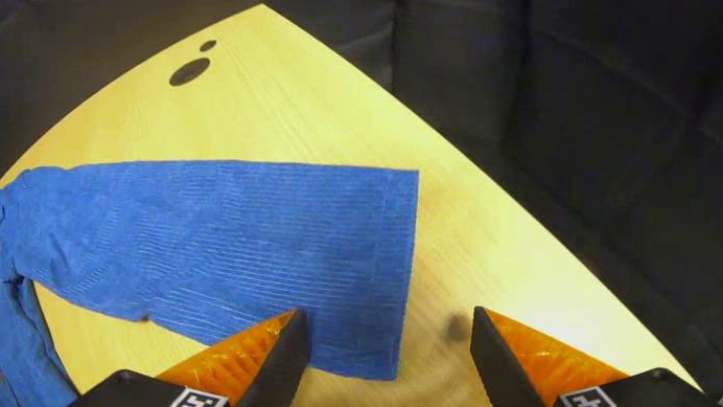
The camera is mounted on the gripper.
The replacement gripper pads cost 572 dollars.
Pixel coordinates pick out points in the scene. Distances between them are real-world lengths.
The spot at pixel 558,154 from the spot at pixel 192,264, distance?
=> 578 mm
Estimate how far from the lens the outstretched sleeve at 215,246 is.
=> 200 mm
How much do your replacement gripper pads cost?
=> They cost 572 dollars.
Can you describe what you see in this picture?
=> A blue ribbed piece of clothing lies on a yellow wooden table with dark material behind it, and my gripper's orange and black fingers show at the bottom.
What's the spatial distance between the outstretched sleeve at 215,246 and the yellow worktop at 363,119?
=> 146 mm
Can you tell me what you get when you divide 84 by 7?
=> 84 divided by 7 is 12.
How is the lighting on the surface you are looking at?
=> Bright, with some glare
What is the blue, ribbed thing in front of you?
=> It looks like part of a garment made of ribbed fabric.
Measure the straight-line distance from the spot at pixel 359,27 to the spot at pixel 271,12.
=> 225 mm
